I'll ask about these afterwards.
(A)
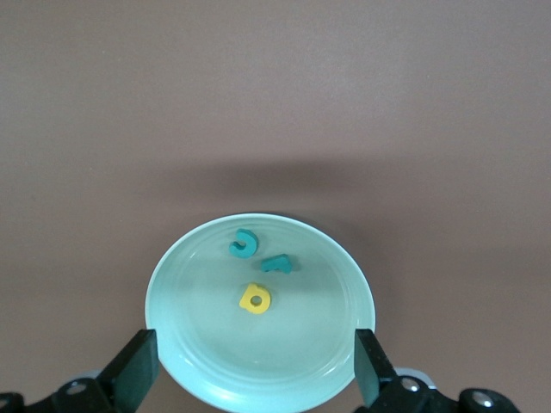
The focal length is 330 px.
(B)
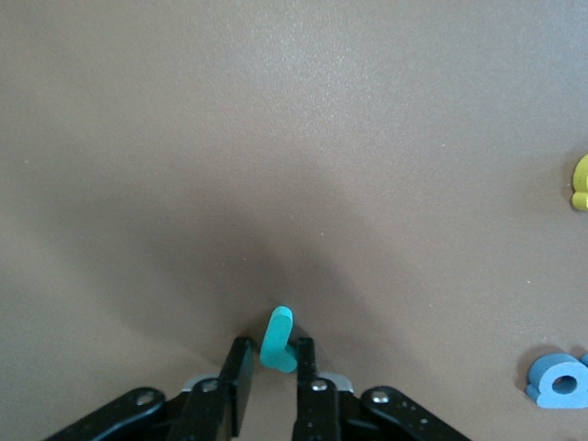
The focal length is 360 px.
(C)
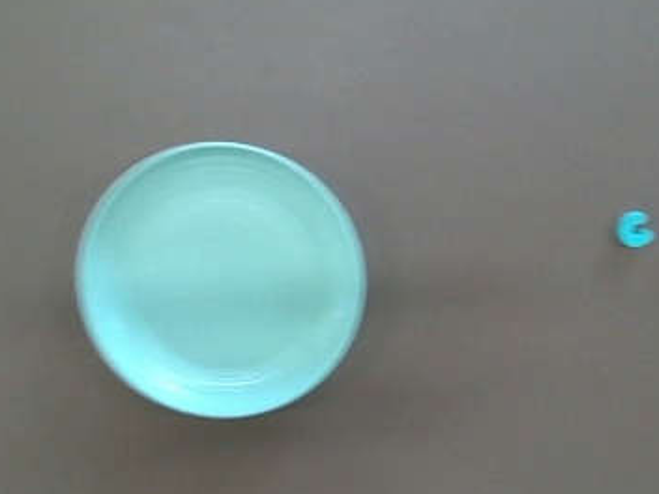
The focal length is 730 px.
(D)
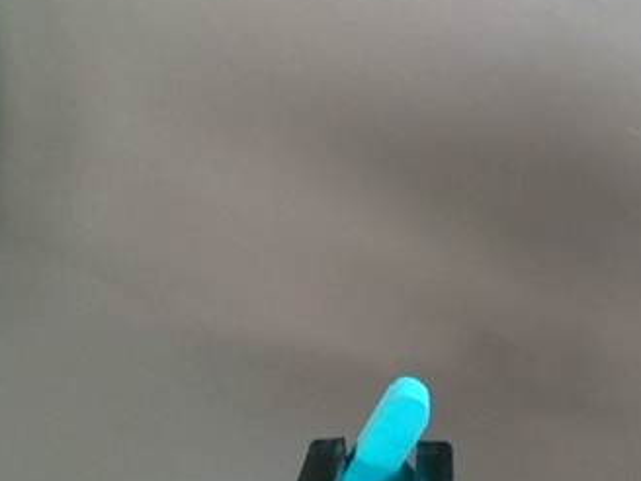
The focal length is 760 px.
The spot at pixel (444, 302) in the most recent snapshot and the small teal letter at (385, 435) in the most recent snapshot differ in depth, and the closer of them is the small teal letter at (385, 435) in the most recent snapshot.
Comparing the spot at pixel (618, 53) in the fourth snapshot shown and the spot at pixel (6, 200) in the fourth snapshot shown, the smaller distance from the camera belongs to the spot at pixel (618, 53) in the fourth snapshot shown.
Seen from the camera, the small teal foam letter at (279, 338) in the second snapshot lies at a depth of 14.4 cm.
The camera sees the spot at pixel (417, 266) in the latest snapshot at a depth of 21.9 cm.
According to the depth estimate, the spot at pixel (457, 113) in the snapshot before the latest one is 51.6 cm from the camera.
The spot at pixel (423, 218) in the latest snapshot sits 21.3 cm from the camera.
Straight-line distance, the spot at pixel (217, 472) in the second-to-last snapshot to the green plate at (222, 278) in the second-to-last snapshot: 15.5 cm.
